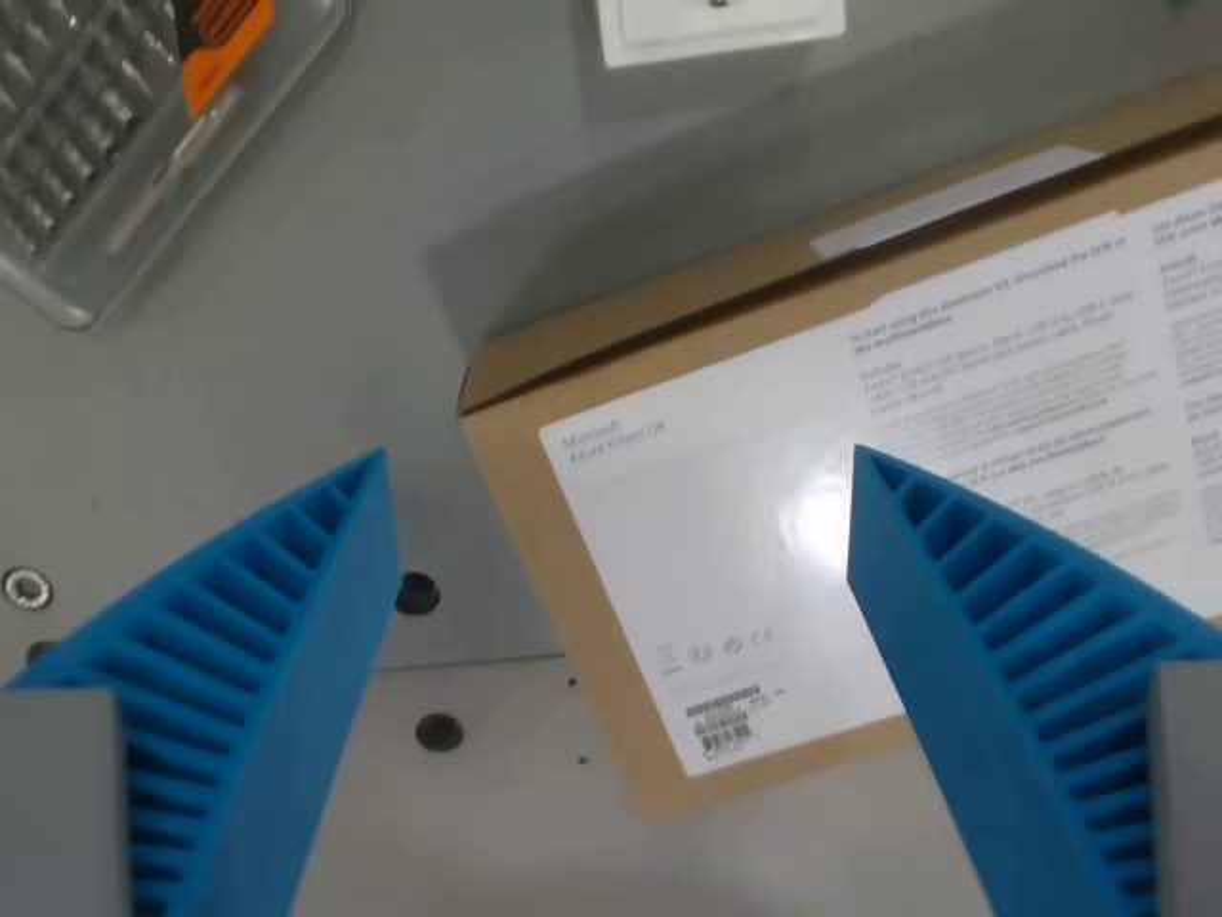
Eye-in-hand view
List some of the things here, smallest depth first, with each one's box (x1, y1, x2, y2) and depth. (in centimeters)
brown cardboard box: [462, 128, 1222, 818], 31.4 cm
screwdriver bit: [0, 44, 36, 92], 31.6 cm
screwdriver bit: [95, 31, 155, 97], 31.6 cm
screwdriver bit: [78, 61, 139, 132], 32.0 cm
screwdriver bit: [61, 92, 120, 159], 32.3 cm
screwdriver bit: [36, 118, 97, 185], 32.6 cm
clear plastic case: [0, 0, 349, 329], 32.8 cm
screwdriver bit: [17, 143, 78, 208], 32.9 cm
screwdriver bit: [0, 166, 57, 235], 33.4 cm
screwdriver bit: [0, 208, 40, 258], 33.6 cm
silver screw: [2, 567, 53, 611], 40.8 cm
black screw: [395, 571, 441, 617], 41.2 cm
black screw: [414, 713, 464, 753], 43.8 cm

